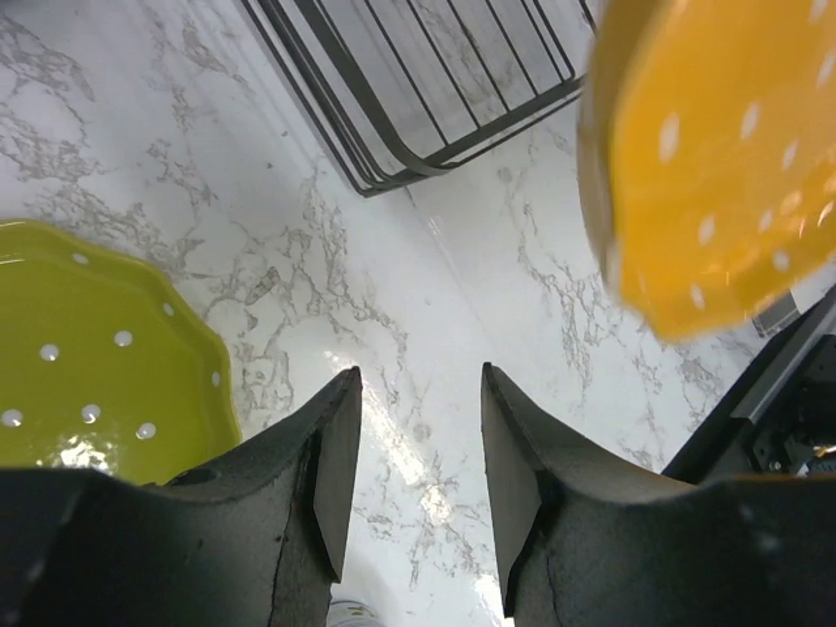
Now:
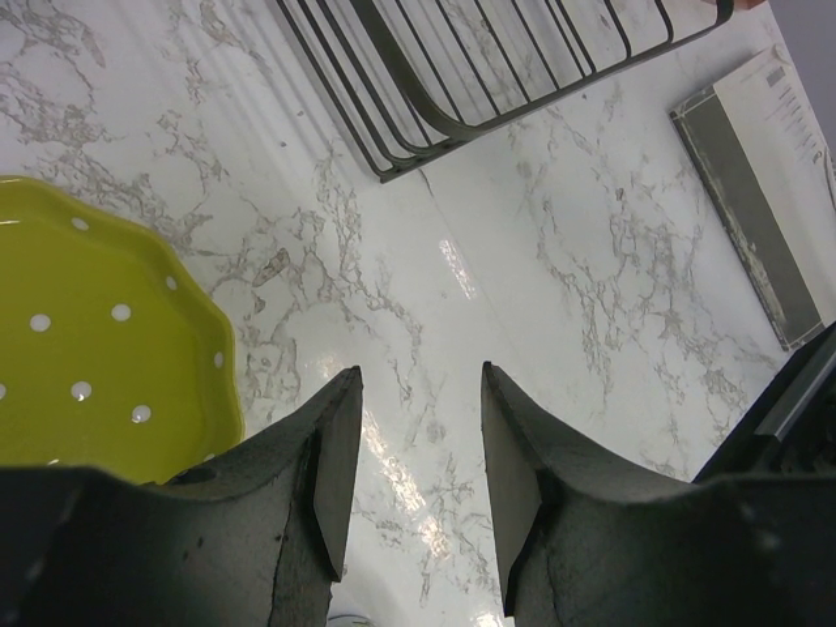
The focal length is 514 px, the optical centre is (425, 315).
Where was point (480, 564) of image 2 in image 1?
[465, 551]
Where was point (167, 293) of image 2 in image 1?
[165, 318]
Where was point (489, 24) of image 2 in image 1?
[467, 30]
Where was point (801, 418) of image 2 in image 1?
[775, 401]
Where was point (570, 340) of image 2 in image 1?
[550, 338]
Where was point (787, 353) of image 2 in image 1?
[763, 339]
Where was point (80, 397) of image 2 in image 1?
[90, 418]
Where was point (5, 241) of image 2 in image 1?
[12, 278]
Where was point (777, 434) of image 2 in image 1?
[751, 417]
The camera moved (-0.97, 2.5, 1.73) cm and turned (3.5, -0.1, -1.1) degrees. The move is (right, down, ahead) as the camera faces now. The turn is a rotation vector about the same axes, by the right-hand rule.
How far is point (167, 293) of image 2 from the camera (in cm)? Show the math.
In image 1: (165, 318)
Lens distortion: small
Without the rotation = (165, 318) rotated by (-3.5, 0.1, 1.1) degrees = (165, 344)
Parallax in y = 344 − 293 = 51 px
Pixels from centre = 344 − 315 = 29 px
Depth = (focal length × move down − pixels from centre × move ahead) ÷ parallax = (514 × 2.5 − 29 × 1.73) ÷ 51 = (1285 − 50.17) ÷ 51 = 1234.83 ÷ 51 = 24.2 cm
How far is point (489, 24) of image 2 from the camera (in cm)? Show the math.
In image 1: (467, 30)
Lens distortion: small
Without the rotation = (467, 30) rotated by (-3.5, 0.1, 1.1) degrees = (472, 71)
Parallax in y = 71 − 24 = 47 px
Pixels from centre = 71 − 315 = -244 px
Depth = (focal length × move down − pixels from centre × move ahead) ÷ parallax = (514 × 2.5 − (-244) × 1.73) ÷ 47 = (1285 − (-422.12)) ÷ 47 = 1707.12 ÷ 47 = 36.3 cm
